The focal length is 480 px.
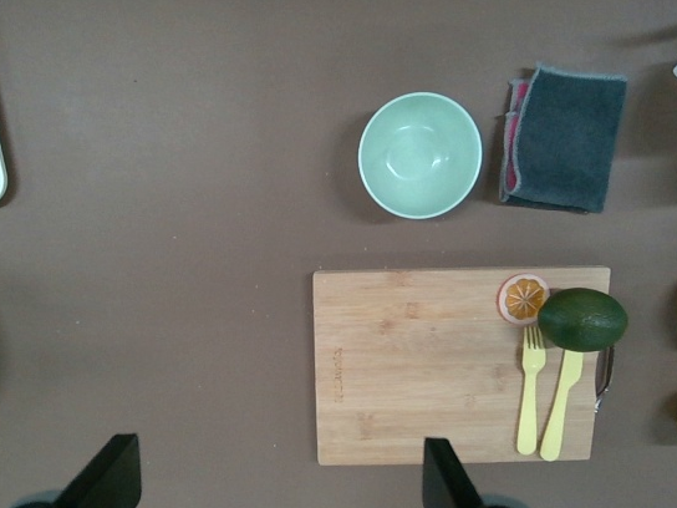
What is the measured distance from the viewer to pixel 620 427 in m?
0.587

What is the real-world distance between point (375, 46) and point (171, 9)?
0.706 feet

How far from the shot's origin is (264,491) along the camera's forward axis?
0.592m

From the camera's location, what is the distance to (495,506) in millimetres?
109

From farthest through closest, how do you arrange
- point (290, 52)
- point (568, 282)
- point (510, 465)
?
point (510, 465) > point (568, 282) > point (290, 52)

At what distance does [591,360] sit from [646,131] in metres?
0.258

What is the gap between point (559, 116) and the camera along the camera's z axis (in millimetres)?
509

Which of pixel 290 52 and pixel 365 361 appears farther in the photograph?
pixel 365 361

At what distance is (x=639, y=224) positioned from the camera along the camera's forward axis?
547 millimetres

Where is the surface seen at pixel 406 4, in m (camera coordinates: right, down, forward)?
(0.069, -0.255, 0.504)

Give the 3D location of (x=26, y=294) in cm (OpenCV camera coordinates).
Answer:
(-36.6, 4.7, 54.4)

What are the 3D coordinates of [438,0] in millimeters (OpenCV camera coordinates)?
(102, -259, 505)

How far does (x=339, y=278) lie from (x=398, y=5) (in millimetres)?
290

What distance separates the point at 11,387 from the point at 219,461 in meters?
0.270

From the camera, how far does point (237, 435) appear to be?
1.898 feet

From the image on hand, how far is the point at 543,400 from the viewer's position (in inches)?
22.22

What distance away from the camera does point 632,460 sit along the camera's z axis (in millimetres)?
595

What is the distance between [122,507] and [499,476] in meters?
0.569

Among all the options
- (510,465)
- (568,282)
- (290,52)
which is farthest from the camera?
(510,465)

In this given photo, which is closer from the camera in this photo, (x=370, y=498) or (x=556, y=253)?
(x=556, y=253)

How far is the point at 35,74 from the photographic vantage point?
0.505 meters

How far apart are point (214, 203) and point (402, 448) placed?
0.364 metres

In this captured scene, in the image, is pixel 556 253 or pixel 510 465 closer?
pixel 556 253
